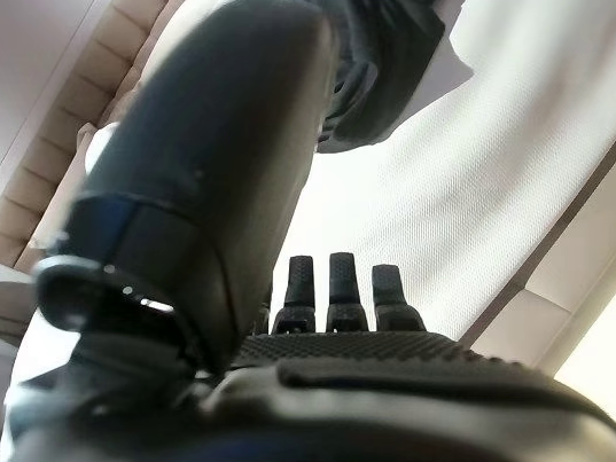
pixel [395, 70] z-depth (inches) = 16.1
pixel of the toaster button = Not in view.
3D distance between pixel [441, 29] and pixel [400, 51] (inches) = 2.1
